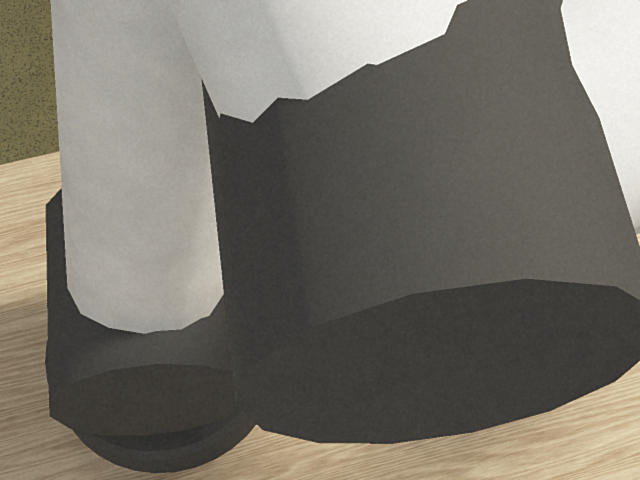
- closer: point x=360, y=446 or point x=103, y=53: point x=103, y=53
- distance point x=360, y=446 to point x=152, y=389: 15.5 cm
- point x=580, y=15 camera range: 28.1 cm
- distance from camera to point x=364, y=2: 24.1 cm
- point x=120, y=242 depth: 44.1 cm
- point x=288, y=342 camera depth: 22.9 cm
